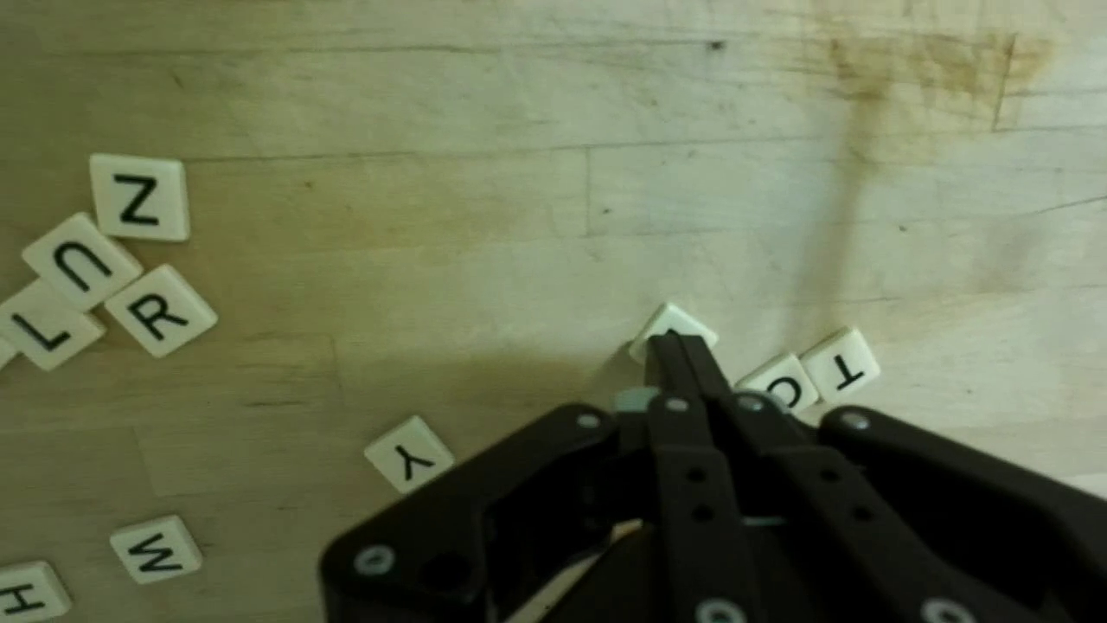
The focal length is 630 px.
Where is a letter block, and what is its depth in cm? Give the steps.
Pixel: (408, 441)
Opposite edges: (381, 475), (438, 437)
Size in the image = √((438 − 381)² + (475 − 437)²) = 69 px
Actual size ≈ 2.0 cm
Depth = focal length × actual size ÷ size in the image = 630 × 2.0 ÷ 69 = 18.3 cm
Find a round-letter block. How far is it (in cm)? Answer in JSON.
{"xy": [778, 377], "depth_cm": 18.7}
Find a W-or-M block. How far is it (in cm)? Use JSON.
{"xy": [157, 549], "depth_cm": 18.2}
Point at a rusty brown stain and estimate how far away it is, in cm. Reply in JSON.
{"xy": [917, 73], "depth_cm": 16.0}
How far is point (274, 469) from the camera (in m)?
0.182
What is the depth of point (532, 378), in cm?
18.0
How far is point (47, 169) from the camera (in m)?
0.145
